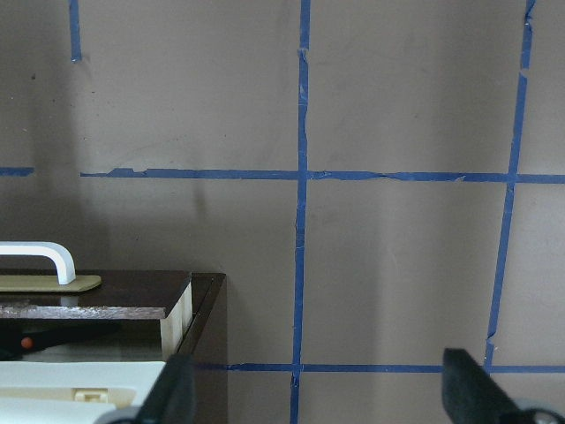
The point at [58, 160] to the point at [230, 332], how far (inches)? Round it.
11 inches.
Measure the point at [91, 14] to the point at [245, 165], straight line. (in inches) Round it.
9 inches.
camera to the point at [533, 253] distance pls
(in inches) Round it.
19 inches.
